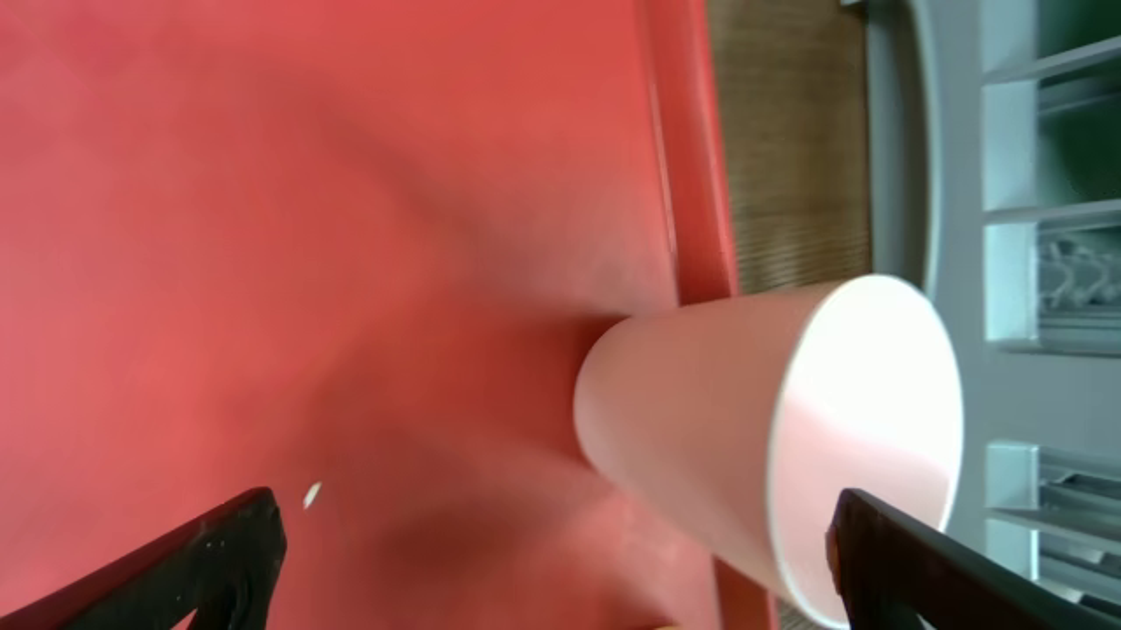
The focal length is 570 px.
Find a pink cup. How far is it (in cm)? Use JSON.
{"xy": [768, 399], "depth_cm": 10.8}
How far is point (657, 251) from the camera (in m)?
0.200
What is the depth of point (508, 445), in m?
0.172
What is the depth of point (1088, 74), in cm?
19.2
